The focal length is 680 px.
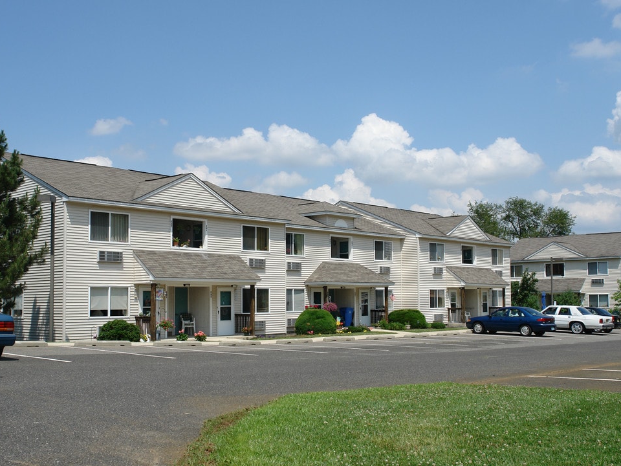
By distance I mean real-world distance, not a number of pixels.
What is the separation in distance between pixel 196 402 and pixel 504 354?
1381cm

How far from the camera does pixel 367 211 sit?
4621 centimetres

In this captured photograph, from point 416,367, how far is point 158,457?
1069 cm

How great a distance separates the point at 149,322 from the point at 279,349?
21.1 feet

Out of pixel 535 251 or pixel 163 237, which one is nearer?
pixel 163 237

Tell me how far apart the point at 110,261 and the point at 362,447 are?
21.6 m

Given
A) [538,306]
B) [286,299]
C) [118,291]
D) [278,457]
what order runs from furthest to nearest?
[538,306], [286,299], [118,291], [278,457]

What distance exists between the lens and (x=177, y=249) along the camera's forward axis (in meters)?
29.9

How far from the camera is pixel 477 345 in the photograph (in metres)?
26.9

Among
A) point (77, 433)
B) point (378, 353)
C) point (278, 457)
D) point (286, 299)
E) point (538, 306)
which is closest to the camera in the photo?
point (278, 457)

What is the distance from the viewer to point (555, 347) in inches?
998

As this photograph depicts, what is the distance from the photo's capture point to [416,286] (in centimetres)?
4398

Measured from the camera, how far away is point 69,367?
15212 millimetres

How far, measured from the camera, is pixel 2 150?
24.5m

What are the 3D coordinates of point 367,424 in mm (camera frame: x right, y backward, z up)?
(701, -8348, -2350)

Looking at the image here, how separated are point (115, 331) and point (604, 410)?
64.4ft

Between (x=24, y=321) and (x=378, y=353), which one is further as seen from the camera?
(x=24, y=321)

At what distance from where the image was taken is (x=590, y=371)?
654 inches

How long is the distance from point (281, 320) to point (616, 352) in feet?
53.3

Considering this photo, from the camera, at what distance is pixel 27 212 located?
24661 millimetres

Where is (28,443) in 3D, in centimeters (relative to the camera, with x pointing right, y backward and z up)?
(-320, -771, -238)

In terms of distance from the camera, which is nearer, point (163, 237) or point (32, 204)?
point (32, 204)

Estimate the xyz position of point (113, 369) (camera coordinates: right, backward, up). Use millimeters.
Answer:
(-4374, -15100, -3039)
